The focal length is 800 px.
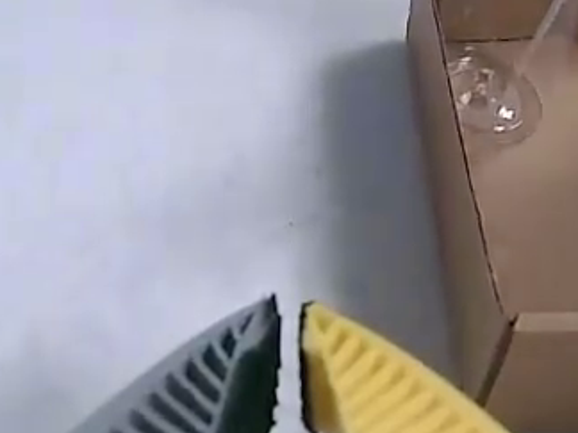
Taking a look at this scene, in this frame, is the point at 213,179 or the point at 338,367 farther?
the point at 213,179

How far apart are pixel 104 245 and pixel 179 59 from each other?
8.3 cm

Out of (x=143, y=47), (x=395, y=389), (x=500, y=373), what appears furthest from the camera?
(x=143, y=47)

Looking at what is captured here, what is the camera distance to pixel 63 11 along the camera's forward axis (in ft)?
1.01

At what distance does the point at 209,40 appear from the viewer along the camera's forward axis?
0.30 meters

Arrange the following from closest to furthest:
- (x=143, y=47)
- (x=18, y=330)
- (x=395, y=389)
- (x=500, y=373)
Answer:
(x=395, y=389)
(x=500, y=373)
(x=18, y=330)
(x=143, y=47)

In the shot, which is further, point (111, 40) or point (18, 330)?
point (111, 40)

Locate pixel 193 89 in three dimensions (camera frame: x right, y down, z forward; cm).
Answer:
(-3.3, -4.4, 28.3)

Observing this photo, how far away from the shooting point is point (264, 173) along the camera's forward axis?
259 millimetres

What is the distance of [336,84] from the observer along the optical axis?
0.931 feet

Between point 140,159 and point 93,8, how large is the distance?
0.268 ft

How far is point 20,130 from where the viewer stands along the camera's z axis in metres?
0.27

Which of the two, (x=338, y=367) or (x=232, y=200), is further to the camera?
(x=232, y=200)

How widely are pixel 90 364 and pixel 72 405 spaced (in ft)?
0.04

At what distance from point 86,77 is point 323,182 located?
3.78 inches

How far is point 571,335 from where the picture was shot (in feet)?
0.54

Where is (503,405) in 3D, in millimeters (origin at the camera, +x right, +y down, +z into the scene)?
(51, 45, 192)

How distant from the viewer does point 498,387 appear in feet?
0.61

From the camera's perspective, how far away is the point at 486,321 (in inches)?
7.24

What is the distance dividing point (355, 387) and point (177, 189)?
0.512ft

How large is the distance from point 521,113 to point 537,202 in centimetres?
3.6

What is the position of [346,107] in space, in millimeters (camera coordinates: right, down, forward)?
(20, -38, 276)

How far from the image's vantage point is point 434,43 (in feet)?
0.77
